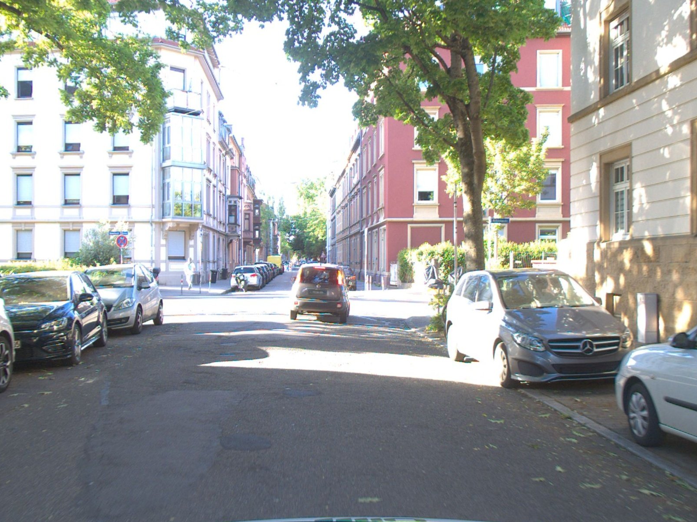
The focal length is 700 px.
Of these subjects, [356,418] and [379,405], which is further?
[379,405]

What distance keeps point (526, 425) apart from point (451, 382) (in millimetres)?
2624

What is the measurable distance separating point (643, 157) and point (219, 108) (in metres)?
47.3

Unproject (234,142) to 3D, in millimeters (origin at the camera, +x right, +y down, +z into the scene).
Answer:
(-11615, -11578, 71400)

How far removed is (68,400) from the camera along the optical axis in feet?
25.9

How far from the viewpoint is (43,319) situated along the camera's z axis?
1027 centimetres

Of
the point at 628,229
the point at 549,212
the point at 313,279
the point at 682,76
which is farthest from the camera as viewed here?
the point at 549,212

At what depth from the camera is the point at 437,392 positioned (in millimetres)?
8951

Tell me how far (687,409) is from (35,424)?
19.5 ft

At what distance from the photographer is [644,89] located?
14.6m

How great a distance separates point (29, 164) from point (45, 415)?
42.2m

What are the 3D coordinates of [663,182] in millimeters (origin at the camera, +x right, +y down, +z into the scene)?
(6150, -1465, 13871)

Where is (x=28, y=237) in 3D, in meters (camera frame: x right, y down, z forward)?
(-20.59, -1.43, 44.91)

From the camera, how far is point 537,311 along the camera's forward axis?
9.91 metres

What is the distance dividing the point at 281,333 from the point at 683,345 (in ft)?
35.0

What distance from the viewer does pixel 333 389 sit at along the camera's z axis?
8.62m

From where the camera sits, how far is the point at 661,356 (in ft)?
21.1

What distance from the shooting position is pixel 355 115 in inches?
765

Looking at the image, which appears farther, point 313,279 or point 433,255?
point 433,255

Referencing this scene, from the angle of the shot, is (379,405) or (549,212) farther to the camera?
(549,212)

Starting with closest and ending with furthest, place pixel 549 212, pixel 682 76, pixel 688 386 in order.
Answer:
pixel 688 386, pixel 682 76, pixel 549 212

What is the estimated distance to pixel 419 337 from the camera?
1640cm

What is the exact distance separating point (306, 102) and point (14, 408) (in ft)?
35.5
